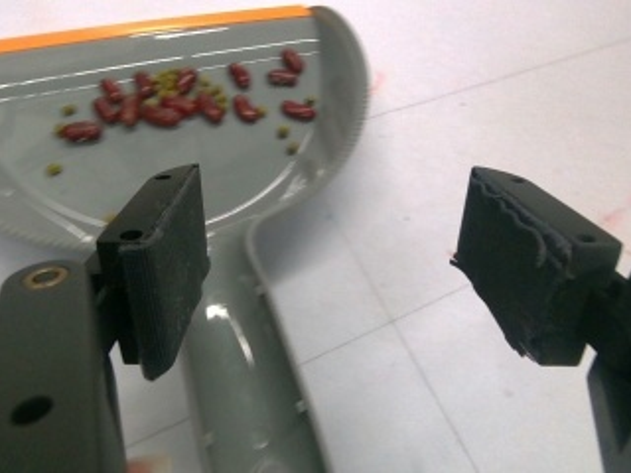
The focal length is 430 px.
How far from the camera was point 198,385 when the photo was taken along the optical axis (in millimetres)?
140

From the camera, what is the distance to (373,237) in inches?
6.99

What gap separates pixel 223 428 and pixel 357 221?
0.308 feet

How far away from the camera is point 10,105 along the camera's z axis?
0.186m

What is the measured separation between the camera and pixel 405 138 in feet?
0.673

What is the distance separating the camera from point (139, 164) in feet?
0.591

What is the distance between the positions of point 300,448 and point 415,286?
0.239ft

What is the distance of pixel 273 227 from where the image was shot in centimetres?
17.4

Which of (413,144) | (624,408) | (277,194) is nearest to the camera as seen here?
(624,408)

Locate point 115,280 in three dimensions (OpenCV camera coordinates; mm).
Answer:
(-35, 8, 73)

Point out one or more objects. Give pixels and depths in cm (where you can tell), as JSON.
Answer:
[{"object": "handle", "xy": [255, 375]}, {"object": "beans", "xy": [176, 97], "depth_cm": 19.7}]

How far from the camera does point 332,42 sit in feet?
0.754

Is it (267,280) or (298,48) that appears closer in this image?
(267,280)

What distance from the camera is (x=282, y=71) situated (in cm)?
21.4

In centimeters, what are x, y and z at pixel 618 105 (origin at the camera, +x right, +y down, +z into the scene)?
(16.5, -7.2, 23.5)

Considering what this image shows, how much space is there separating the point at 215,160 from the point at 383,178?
7.5 centimetres

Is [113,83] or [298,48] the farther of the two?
[298,48]
